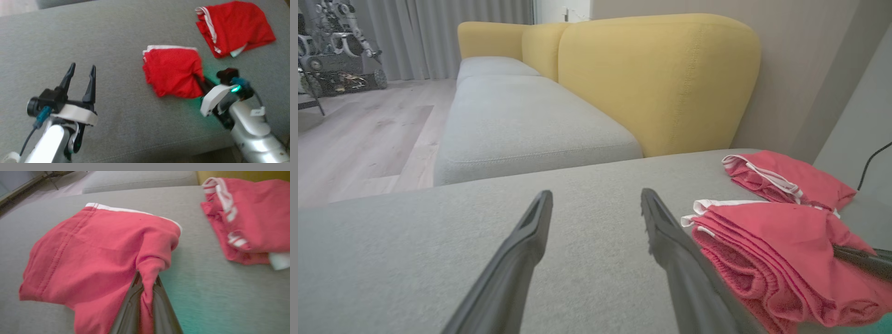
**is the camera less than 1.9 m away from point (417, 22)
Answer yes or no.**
no

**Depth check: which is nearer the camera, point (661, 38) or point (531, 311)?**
point (531, 311)

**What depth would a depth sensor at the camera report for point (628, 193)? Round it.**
0.35 m

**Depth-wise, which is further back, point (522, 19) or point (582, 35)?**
point (522, 19)

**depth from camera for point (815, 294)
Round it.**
0.18 m

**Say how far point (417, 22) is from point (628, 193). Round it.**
3.65 m

